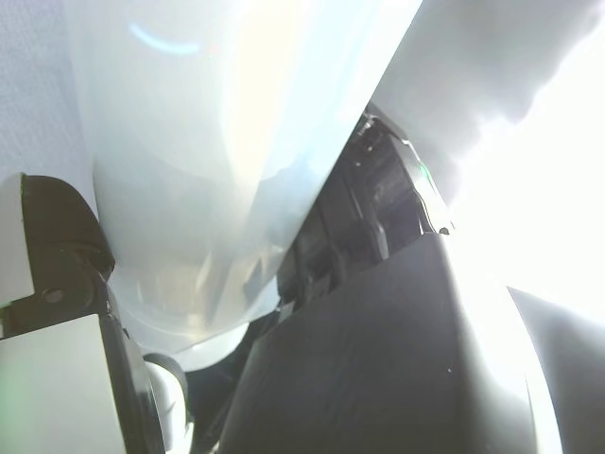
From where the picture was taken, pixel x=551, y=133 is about 0.25m away.
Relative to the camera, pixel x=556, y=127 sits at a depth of 0.24m.
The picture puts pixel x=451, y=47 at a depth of 0.25m.
